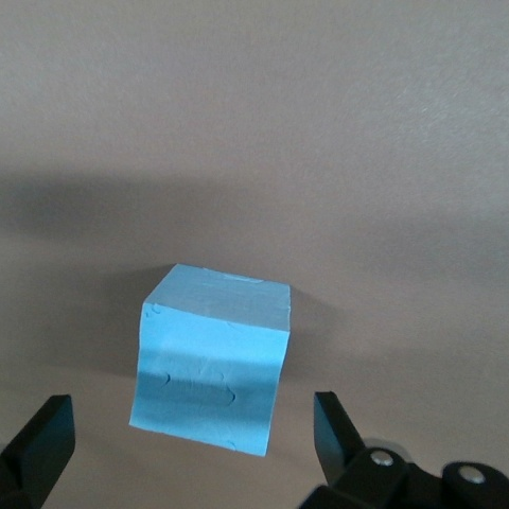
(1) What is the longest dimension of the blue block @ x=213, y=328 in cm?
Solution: It's 7.8 cm long.
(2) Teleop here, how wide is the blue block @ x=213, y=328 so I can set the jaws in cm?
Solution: About 5.4 cm.
